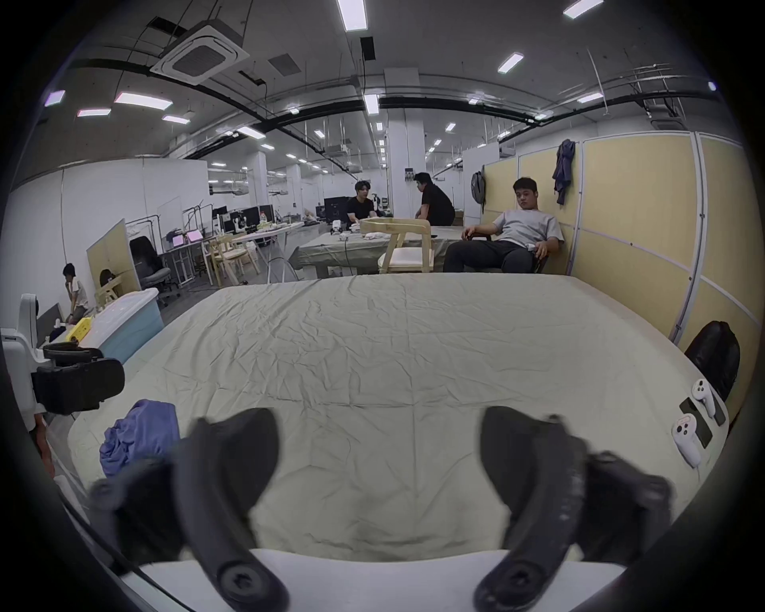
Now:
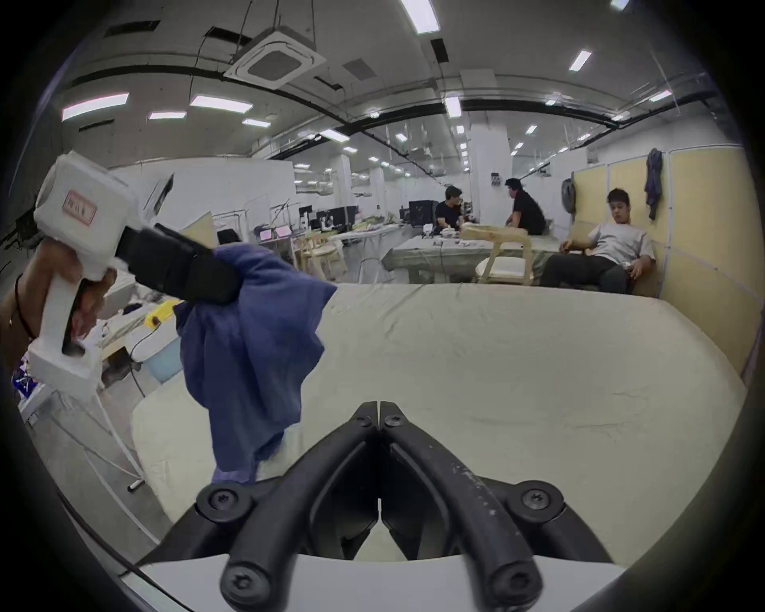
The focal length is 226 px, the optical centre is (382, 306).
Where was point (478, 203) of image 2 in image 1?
[392, 197]
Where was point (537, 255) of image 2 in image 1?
[442, 244]
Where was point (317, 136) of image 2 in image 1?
[234, 133]
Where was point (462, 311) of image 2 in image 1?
[350, 302]
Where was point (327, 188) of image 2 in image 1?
[243, 187]
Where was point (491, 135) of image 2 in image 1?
[407, 131]
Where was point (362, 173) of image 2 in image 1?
[279, 170]
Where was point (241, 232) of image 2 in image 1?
[154, 239]
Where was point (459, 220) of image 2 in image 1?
[370, 215]
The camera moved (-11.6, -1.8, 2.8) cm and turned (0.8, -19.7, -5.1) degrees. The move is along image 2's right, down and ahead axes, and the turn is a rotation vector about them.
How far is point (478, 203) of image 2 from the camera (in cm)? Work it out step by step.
Same point in image 1: (392, 197)
Lens distortion: too large to triangulate
Estimated depth ≈ 554.5 cm
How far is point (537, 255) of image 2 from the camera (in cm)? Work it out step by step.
Same point in image 1: (442, 244)
Lens distortion: too large to triangulate
Estimated depth ≈ 151.8 cm
